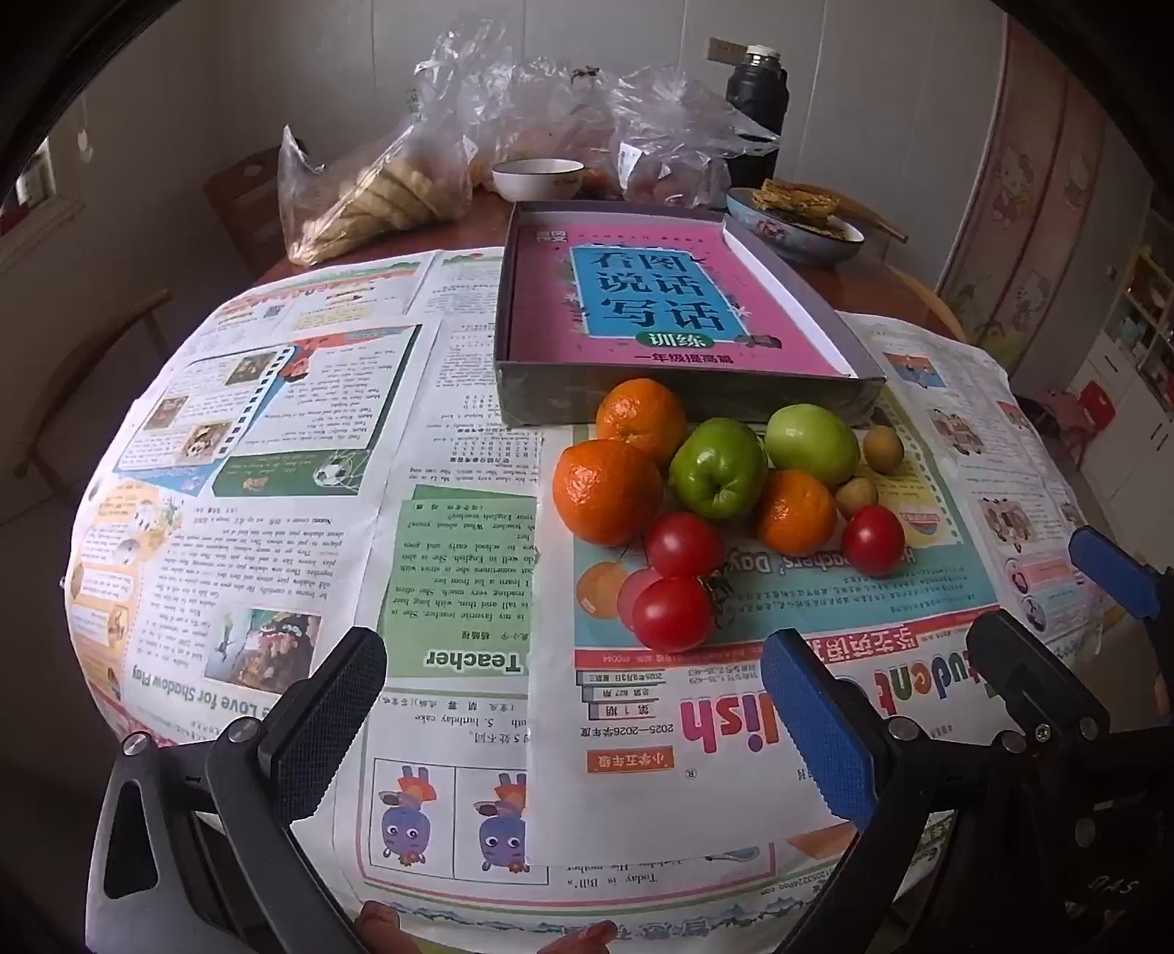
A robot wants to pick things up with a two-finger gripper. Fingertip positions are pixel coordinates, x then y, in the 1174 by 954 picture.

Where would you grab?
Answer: [[608, 594], [727, 659]]

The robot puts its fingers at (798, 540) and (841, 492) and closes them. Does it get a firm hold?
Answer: No

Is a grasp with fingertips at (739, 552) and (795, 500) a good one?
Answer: No

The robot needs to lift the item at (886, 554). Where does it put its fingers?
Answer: [[811, 504], [913, 605]]

